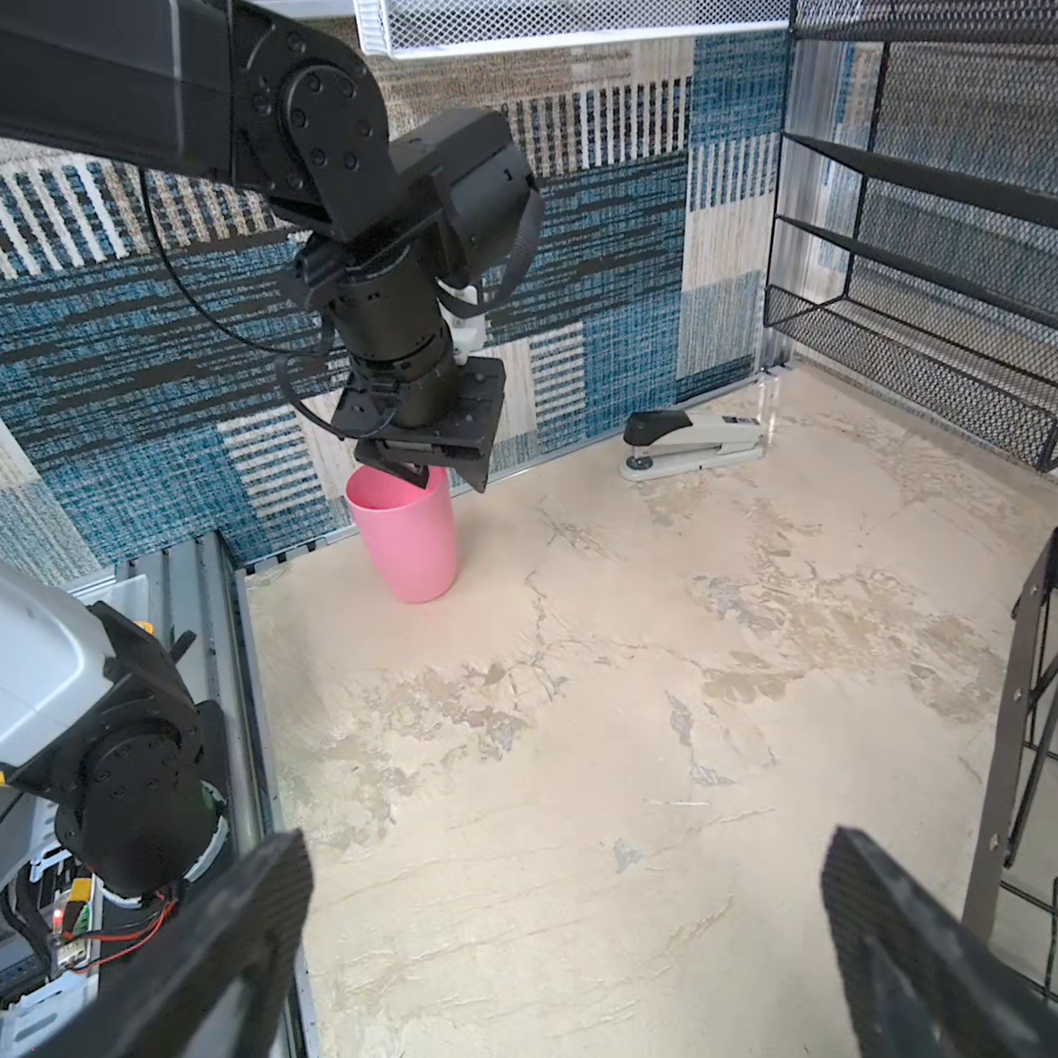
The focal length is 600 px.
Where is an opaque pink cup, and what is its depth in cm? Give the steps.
Position in the image: (408, 540)
Edges: (363, 539), (454, 524)
Apparent span = √((454 - 363)² + (539 - 524)²) = 92 px
True span ≈ 7.2 cm
Distance from the camera = focal length · true span / apparent span = 600 · 7.2 / 92 = 47.0 cm
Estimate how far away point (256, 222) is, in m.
0.507
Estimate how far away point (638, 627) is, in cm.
48.6
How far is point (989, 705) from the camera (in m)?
0.413
